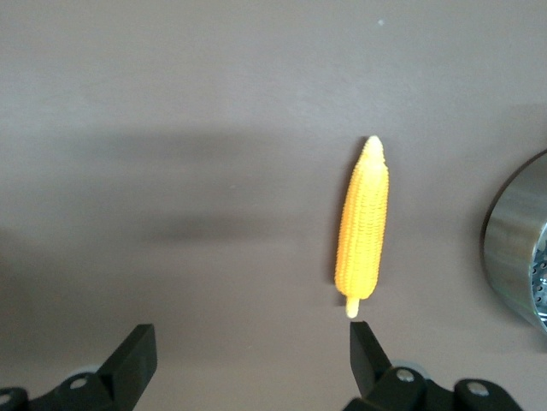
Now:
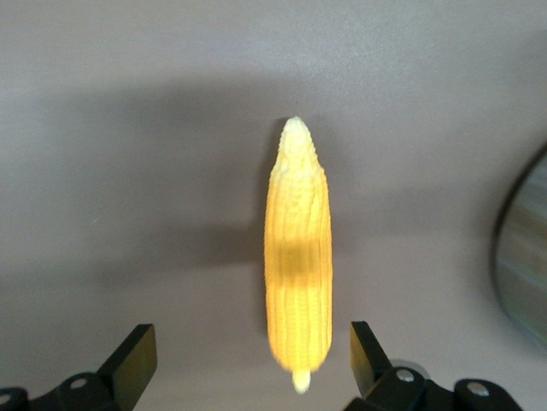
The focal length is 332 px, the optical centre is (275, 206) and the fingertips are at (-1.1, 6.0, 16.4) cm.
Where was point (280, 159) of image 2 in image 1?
[364, 158]
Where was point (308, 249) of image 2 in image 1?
[375, 213]
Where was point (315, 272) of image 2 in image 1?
[377, 227]
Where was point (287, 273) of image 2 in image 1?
[359, 228]
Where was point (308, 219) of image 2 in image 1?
[376, 194]
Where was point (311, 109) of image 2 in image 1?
[380, 133]
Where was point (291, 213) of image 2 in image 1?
[367, 189]
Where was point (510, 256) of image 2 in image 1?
[492, 247]
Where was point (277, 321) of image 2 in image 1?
[346, 260]
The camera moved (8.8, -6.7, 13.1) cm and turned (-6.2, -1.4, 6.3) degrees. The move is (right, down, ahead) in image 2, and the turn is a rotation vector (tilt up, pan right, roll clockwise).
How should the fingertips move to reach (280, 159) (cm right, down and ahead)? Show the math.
Same point in image 1: (364, 158)
Lens distortion: small
Corrected for the turn = (364, 158) rotated by (6.2, 1.4, -6.3) degrees = (367, 110)
Shift in x = 367 - 280 = 87 px
Pixels from centre = 367 - 275 = 92 px
Depth = (focal length * move right - pixels from centre * move ahead) / shift = (332 * 8.8 - 92 * 13.1) / 87 = (2921.6 - 1205.2) / 87 = 1716.4 / 87 = 19.7 cm
Right of the camera = (x - centre x) * depth / focal length = (280 - 275) * 19.7 / 332 = 0.3 cm
Down from the camera = (y - centre y) * depth / focal length = (159 - 206) * 19.7 / 332 = -2.8 cm
From the fingertips = (right, down, depth) - fingertips = (0.3, -2.8, 19.7) - (-1.1, 6.0, 16.4) = (1.4, -8.8, 3.3) cm
Between the fingers? no
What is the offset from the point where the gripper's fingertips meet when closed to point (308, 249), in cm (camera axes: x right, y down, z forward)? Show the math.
Same point in image 1: (375, 213)
Lens distortion: small
Corrected for the turn = (375, 213) rotated by (6.2, 1.4, -6.3) degrees = (383, 165)
Shift in y = 165 - 249 = -84 px
Pixels from centre = 165 - 206 = -41 px
Depth = (focal length * move down - pixels from centre * move ahead) / shift = (332 * (-6.7) - (-41) * 13.1) / (-84) = (-2224.4 - (-537.1)) / (-84) = -1687.3 / (-84) = 20.1 cm
Right of the camera = (x - centre x) * depth / focal length = (308 - 275) * 20.1 / 332 = 2.0 cm
Down from the camera = (y - centre y) * depth / focal length = (249 - 206) * 20.1 / 332 = 2.6 cm
From the fingertips = (right, down, depth) - fingertips = (2.0, 2.6, 20.1) - (-1.1, 6.0, 16.4) = (3.1, -3.4, 3.7) cm
Between the fingers? no
